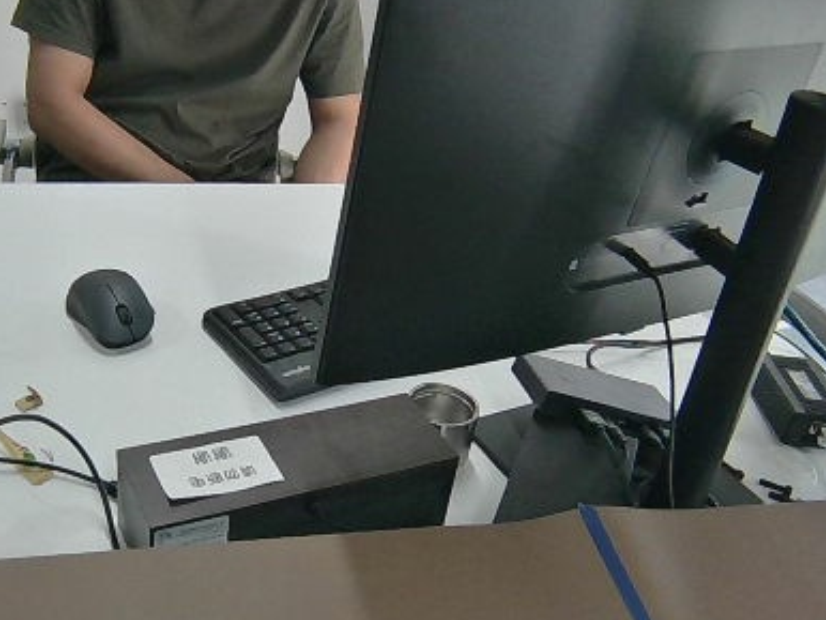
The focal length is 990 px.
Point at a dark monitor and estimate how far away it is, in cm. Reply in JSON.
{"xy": [617, 112], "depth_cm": 58.8}
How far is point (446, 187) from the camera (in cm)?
57.1
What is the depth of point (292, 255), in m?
1.05
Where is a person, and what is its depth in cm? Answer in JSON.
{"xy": [202, 11], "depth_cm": 141.3}
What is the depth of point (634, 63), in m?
0.57
